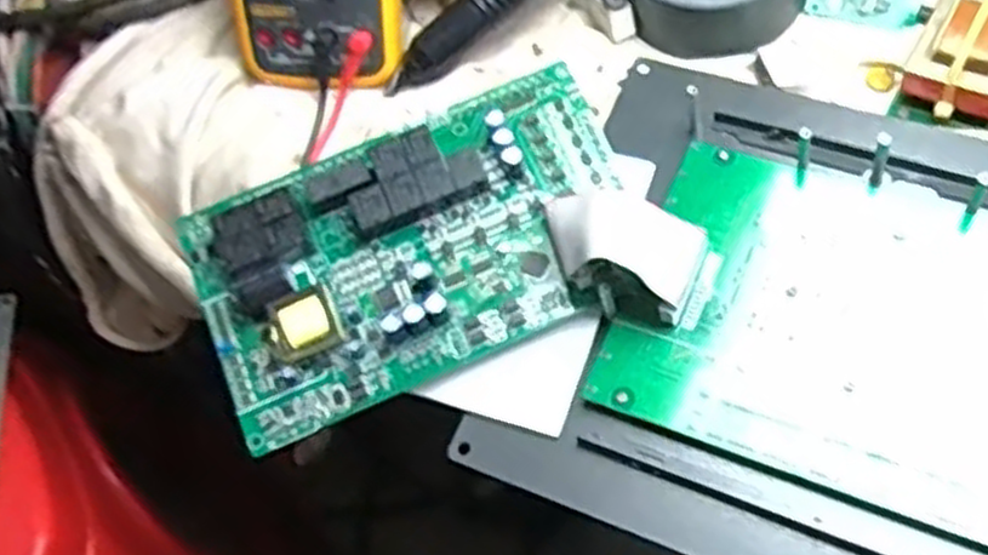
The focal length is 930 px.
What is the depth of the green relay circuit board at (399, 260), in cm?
42.5
